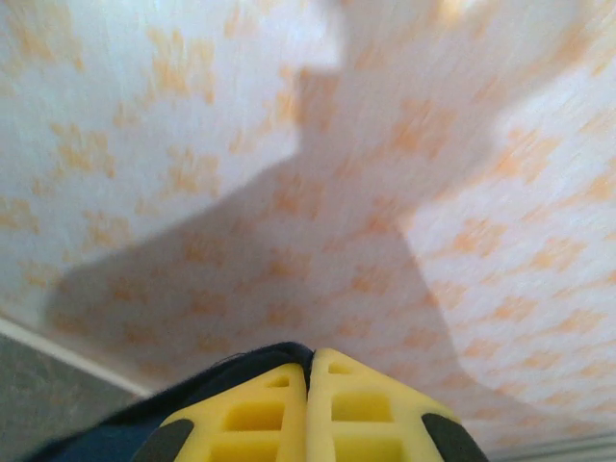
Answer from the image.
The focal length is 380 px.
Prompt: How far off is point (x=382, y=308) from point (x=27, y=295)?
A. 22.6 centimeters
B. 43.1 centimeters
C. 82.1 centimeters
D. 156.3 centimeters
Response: B

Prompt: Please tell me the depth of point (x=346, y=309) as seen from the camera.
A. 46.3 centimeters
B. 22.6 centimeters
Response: A

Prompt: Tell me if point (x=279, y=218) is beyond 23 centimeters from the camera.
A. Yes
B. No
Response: A

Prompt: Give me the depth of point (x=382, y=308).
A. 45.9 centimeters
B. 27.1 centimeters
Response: A

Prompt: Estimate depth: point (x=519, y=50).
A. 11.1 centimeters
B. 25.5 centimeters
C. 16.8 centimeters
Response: B

